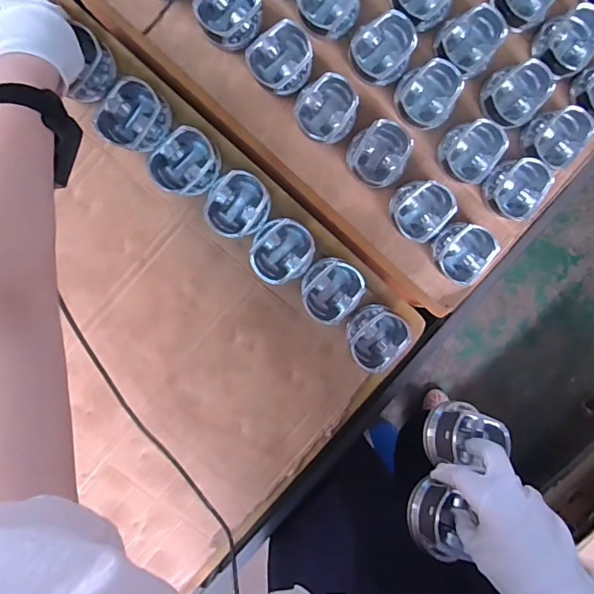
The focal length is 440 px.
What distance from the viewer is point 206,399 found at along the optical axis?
59.3 centimetres

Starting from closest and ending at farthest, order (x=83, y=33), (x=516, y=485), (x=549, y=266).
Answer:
1. (x=516, y=485)
2. (x=83, y=33)
3. (x=549, y=266)

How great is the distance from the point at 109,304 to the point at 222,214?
0.587ft

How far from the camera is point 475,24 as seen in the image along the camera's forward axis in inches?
19.61

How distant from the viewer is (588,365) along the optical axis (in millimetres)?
1343

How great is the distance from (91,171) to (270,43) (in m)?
0.26

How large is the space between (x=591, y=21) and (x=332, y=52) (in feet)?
1.03

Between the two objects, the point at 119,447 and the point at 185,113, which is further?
the point at 119,447

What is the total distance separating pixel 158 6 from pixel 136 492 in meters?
0.61

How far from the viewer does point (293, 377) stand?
23.01 inches

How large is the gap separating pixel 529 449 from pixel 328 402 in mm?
1154

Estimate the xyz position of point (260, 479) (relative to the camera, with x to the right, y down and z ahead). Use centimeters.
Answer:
(-4.5, 23.4, 60.8)

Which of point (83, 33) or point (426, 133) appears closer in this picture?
point (83, 33)

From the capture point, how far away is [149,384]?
0.59 m

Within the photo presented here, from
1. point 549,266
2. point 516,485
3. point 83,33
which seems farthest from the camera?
point 549,266

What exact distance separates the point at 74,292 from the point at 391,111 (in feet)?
1.50

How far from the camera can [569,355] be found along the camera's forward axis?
4.405 feet

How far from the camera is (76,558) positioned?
0.20 meters

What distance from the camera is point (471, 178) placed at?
1.747ft

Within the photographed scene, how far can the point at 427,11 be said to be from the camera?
1.567 ft

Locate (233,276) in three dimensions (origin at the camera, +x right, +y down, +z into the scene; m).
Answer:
(-0.078, -0.030, 0.561)

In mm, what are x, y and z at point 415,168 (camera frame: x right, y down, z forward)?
(156, -171, 554)

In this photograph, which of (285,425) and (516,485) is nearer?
(516,485)
